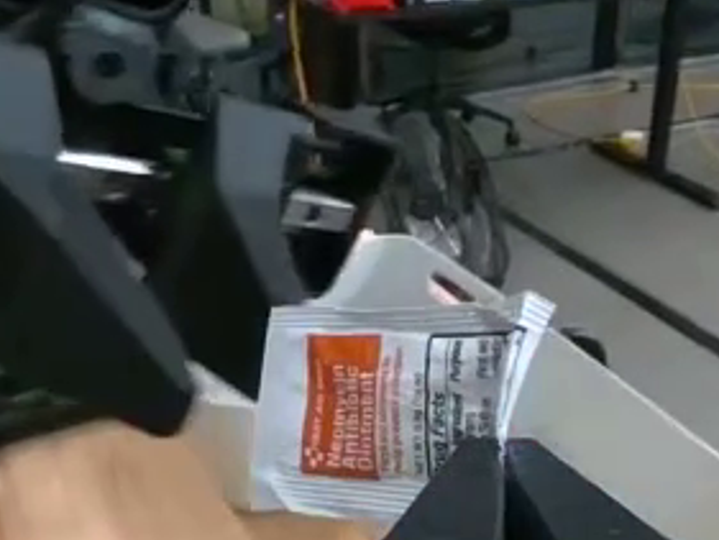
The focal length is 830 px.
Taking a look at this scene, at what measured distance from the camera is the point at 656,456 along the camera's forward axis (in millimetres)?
397

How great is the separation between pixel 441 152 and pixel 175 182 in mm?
2095

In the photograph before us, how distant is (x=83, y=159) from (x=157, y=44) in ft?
0.110

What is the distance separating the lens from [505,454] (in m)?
0.097

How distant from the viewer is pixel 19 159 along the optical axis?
147 millimetres

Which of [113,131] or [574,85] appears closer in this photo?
[113,131]

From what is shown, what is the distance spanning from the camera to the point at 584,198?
3.079 metres

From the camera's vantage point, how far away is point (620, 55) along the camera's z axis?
4.627 meters

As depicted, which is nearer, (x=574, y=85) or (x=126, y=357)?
(x=126, y=357)

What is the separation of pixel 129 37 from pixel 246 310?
7.3 cm

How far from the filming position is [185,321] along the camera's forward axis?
18.2 cm

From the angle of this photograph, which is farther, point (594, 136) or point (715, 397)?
point (594, 136)

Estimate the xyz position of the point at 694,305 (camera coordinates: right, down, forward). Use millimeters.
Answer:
(975, 103, 2324)

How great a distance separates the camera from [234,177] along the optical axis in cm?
18.4

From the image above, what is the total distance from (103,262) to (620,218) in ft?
9.618

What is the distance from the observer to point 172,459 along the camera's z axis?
507mm

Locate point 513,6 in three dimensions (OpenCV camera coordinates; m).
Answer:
(0.450, -0.762, 2.424)

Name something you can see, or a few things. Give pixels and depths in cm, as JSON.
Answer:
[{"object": "sachet", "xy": [382, 410], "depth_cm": 14.4}]
